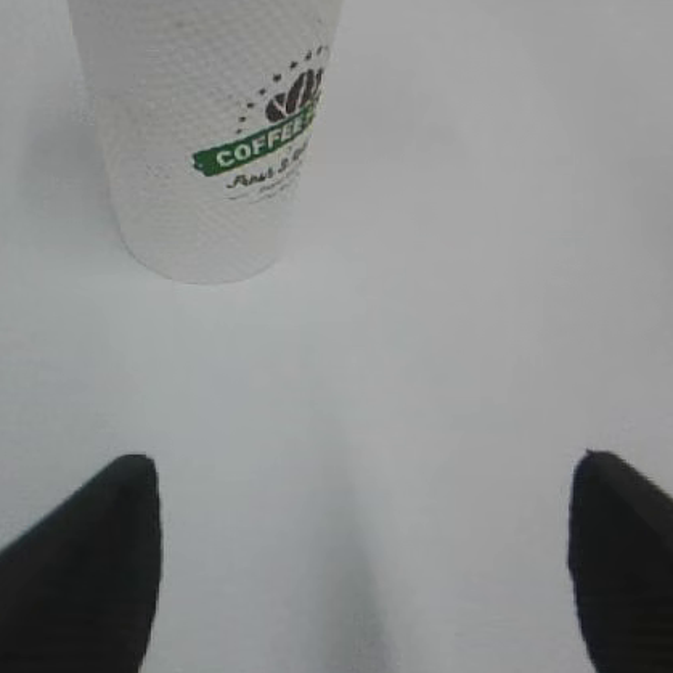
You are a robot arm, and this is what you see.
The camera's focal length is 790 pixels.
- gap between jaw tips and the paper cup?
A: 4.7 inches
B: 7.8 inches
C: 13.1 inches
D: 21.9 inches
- A
